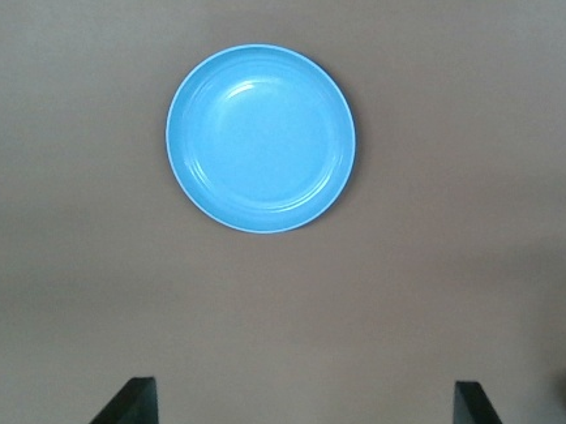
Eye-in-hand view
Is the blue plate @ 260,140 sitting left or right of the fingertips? left
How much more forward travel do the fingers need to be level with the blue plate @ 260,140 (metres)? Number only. 0.398
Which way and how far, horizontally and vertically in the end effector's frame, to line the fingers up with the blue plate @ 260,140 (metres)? left 0.076 and up 0.089
